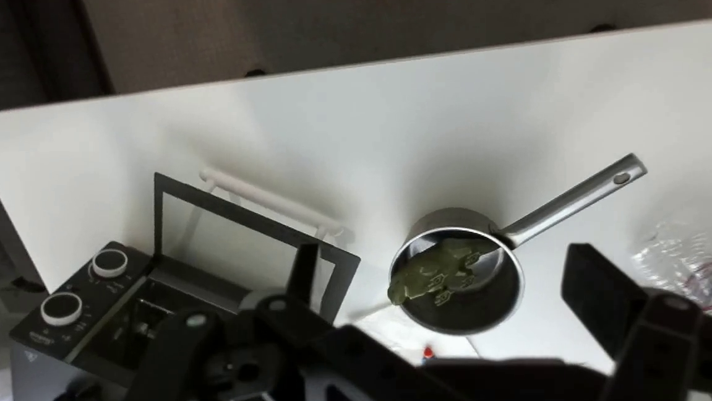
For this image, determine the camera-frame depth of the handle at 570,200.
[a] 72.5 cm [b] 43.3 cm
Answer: b
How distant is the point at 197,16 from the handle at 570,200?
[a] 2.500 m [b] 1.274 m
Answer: b
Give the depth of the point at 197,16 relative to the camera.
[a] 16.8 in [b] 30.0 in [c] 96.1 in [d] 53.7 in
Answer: d
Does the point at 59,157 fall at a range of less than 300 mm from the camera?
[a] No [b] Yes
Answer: a
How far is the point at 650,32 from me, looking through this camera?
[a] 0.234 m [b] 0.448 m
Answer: b
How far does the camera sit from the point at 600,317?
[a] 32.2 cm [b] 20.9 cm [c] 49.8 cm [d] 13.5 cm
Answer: d
